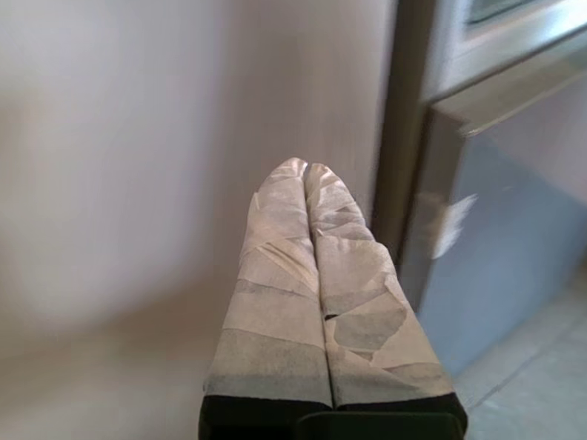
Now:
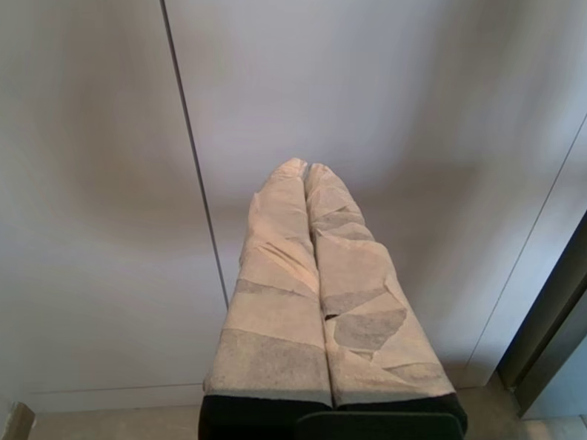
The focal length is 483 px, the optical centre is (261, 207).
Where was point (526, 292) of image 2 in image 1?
hidden
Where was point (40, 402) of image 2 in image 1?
out of view
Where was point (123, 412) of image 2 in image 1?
out of view
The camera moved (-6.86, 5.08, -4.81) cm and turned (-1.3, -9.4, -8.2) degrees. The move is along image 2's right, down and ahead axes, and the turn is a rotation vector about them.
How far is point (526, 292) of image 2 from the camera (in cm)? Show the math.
Same point in image 1: hidden, so can't triangulate
Depth ~ 80.3 cm
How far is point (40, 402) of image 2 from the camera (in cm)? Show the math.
Same point in image 1: out of view, so can't triangulate
Depth ~ 98.1 cm
